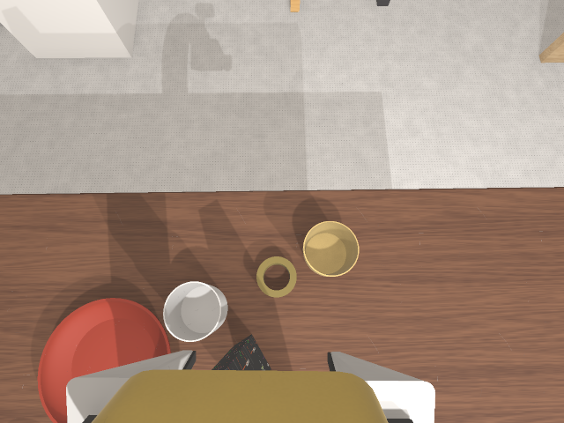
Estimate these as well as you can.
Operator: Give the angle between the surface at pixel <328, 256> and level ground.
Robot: 0°
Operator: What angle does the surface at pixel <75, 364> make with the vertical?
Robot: 88°
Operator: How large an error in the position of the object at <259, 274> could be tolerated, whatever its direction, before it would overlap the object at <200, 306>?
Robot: 4.2 cm
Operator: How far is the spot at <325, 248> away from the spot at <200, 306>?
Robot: 16.9 cm
